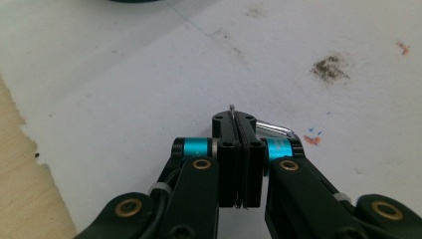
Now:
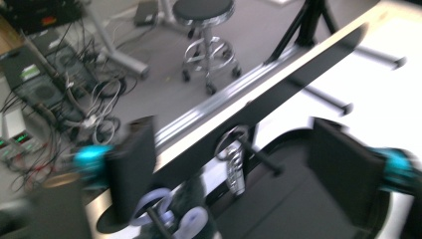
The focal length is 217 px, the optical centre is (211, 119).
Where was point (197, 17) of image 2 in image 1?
out of view
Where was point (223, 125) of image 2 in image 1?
moved
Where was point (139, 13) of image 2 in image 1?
out of view
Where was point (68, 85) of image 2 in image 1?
out of view
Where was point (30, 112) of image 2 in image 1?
out of view
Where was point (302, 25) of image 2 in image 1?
out of view
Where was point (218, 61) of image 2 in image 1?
out of view
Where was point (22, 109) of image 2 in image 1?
out of view
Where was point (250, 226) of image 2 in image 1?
out of view
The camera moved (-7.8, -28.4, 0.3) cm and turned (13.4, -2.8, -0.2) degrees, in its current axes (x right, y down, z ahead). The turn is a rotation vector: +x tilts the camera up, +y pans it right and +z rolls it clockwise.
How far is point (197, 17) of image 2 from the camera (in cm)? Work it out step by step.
Same point in image 1: out of view, so can't triangulate
Depth by eye: about 100.4 cm
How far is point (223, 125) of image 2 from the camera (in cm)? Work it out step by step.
Same point in image 1: it moved, so can't triangulate
Depth by eye: about 13.5 cm
